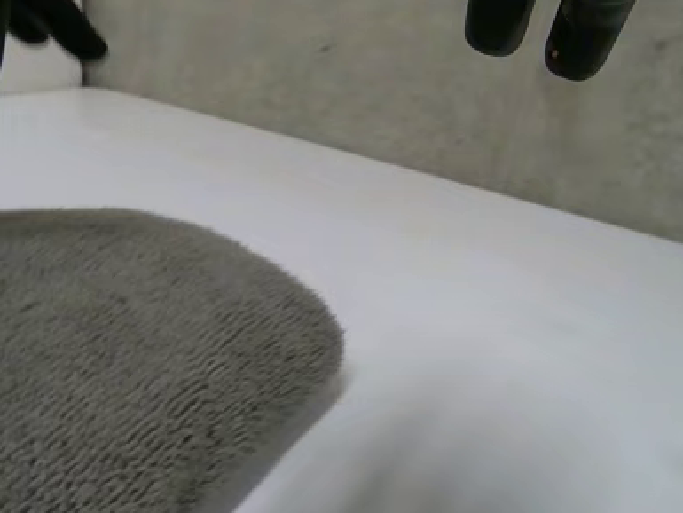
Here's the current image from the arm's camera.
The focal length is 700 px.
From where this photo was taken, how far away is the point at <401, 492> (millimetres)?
Estimated at 268mm.
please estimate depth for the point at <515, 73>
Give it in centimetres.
Estimated at 64.7cm.
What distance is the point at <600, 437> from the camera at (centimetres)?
It's roughly 32.4cm from the lens.
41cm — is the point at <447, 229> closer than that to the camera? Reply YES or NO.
NO
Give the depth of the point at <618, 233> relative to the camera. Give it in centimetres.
The camera is 61.6cm from the point at <618, 233>.
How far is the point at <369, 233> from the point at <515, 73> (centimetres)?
Roughly 23.5cm in a straight line.
